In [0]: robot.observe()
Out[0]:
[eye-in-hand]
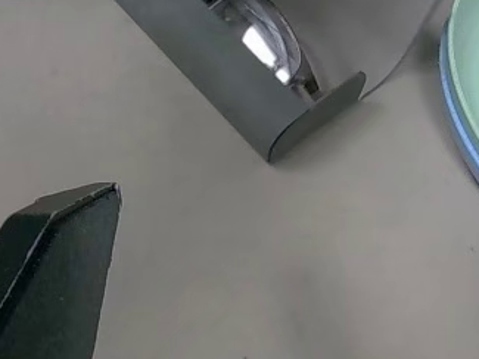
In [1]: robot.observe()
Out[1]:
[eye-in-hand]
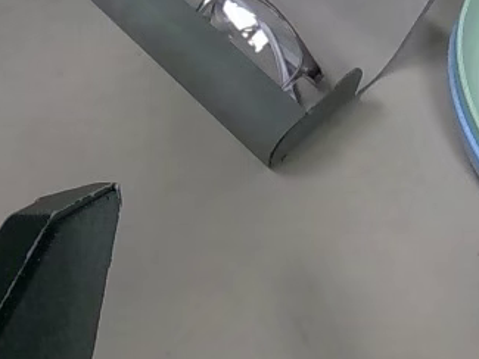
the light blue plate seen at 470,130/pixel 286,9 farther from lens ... pixel 286,9
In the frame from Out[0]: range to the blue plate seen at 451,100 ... 235 mm
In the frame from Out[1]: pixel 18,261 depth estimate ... 72 mm
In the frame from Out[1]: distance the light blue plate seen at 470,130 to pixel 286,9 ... 97 mm
